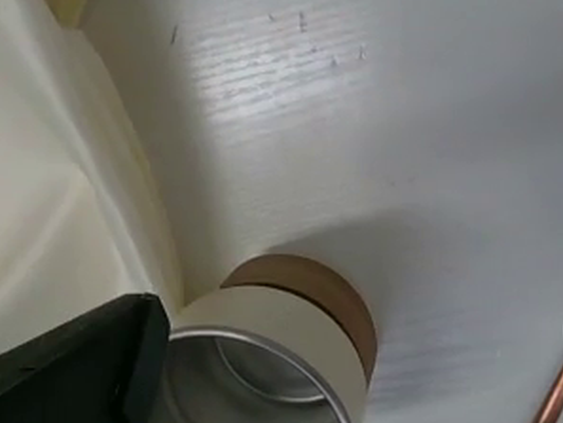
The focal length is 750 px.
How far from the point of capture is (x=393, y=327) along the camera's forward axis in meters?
0.276

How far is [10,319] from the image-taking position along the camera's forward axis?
0.312 meters

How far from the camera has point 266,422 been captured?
28.3 centimetres

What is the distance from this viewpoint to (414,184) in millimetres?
260

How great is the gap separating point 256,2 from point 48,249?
4.90 inches

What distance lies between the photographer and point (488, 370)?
0.272 metres

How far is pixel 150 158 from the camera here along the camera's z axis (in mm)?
283

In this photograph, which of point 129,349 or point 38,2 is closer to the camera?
point 129,349

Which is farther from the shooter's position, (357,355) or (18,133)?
(18,133)

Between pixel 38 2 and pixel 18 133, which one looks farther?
pixel 18 133

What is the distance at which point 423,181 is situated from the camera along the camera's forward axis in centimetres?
25.9

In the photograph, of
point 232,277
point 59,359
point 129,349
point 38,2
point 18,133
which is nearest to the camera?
point 59,359

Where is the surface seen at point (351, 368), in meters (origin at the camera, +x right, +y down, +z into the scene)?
(0.021, 0.047, 0.223)

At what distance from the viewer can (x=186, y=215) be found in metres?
0.284

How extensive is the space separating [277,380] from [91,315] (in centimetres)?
16.3

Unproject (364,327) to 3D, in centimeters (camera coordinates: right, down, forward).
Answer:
(3.0, 4.1, 26.3)

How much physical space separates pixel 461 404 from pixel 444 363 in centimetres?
1.9

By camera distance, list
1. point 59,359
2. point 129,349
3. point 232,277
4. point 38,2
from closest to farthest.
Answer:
1. point 59,359
2. point 129,349
3. point 38,2
4. point 232,277

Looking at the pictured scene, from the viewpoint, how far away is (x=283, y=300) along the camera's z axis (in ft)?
0.757

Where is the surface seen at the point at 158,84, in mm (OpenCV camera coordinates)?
(-43, -45, 273)

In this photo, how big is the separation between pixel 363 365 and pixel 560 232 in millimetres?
83

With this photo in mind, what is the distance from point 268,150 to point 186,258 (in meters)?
0.054

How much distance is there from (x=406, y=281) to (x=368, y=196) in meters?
0.035
